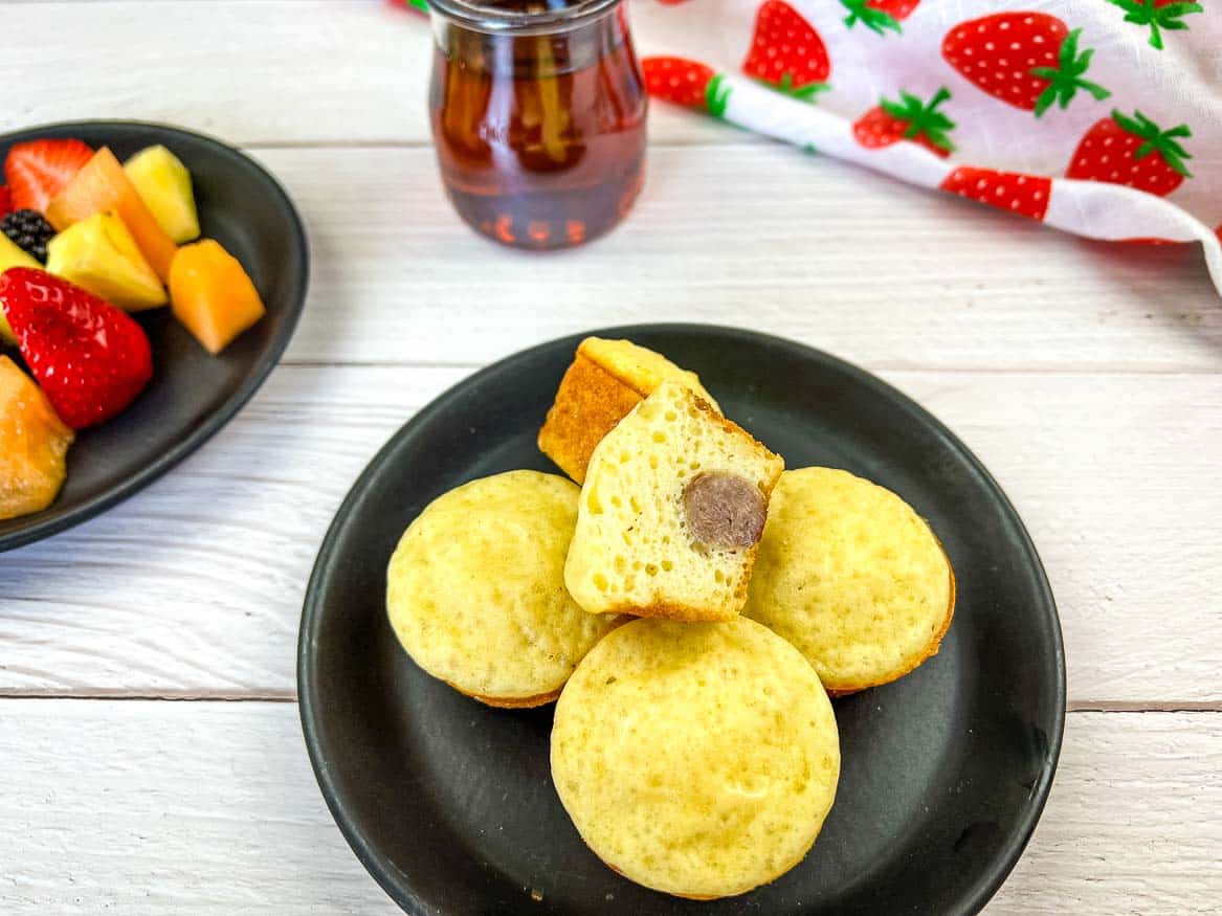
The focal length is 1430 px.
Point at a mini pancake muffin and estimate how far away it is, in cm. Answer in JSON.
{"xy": [695, 755], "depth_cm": 26.9}
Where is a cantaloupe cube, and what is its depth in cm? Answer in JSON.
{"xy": [117, 198], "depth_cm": 38.2}
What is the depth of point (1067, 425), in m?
0.357
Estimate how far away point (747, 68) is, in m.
0.437
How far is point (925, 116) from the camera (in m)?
0.412
